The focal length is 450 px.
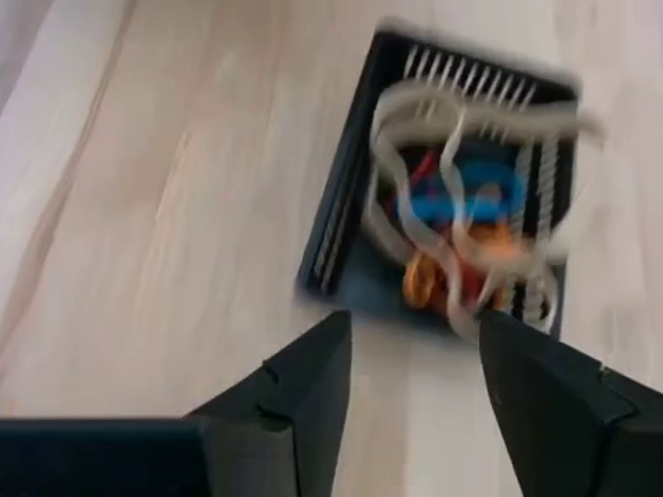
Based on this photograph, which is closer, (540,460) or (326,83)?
(540,460)

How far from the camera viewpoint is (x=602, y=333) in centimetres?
23.7

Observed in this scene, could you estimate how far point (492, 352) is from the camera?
0.308 feet

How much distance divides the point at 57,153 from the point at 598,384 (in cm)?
27.6

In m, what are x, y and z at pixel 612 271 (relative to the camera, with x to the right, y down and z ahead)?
(0.167, 0.014, 0.251)

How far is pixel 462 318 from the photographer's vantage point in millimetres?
190

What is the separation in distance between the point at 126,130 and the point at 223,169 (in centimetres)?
5.9

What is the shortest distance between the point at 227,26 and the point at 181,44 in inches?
1.23

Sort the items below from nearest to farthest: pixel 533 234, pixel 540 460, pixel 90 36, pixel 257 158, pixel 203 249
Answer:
pixel 540 460
pixel 533 234
pixel 203 249
pixel 257 158
pixel 90 36

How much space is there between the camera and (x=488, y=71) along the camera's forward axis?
0.766ft

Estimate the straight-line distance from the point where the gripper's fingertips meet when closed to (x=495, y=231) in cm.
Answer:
12.0

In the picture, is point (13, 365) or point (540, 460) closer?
point (540, 460)

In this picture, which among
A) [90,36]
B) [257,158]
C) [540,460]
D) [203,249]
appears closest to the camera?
[540,460]

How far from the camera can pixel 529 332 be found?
0.088m

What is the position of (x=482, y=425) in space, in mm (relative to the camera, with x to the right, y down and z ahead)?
(76, 89, 217)

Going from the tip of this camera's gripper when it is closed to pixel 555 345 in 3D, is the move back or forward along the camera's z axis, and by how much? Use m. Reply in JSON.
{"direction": "back", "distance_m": 0.028}

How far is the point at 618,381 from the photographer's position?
65mm

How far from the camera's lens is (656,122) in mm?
291

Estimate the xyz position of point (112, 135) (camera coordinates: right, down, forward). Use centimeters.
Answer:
(-12.1, -6.3, 26.0)

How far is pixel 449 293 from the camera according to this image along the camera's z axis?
0.195 meters

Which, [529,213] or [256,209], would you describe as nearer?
[529,213]

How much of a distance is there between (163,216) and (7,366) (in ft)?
0.317

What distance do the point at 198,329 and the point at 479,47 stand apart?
256 millimetres

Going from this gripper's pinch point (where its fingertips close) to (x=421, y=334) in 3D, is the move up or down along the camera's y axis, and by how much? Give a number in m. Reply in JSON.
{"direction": "down", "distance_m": 0.026}

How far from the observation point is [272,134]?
268 millimetres

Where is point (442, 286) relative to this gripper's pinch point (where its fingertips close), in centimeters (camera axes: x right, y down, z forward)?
(3.1, -0.2, 9.2)

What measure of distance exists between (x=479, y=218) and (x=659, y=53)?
23.8cm
